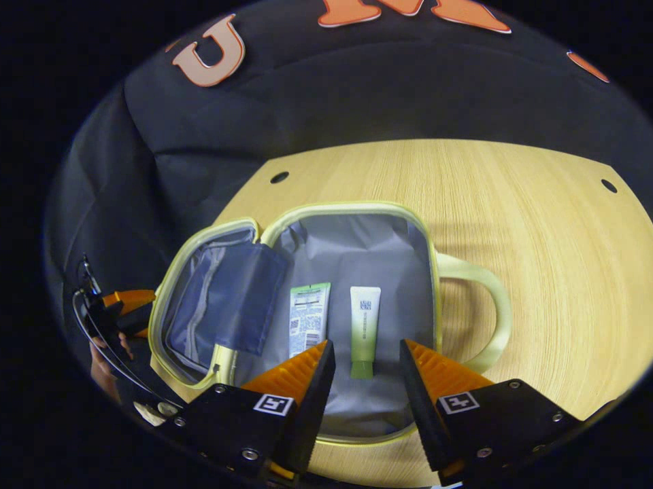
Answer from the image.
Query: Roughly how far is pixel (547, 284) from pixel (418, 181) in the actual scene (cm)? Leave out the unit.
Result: 28.1
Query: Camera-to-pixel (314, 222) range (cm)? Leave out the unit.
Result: 27.8
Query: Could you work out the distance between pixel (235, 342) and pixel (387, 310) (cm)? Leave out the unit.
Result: 17.4
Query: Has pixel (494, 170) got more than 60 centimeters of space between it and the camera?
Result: no
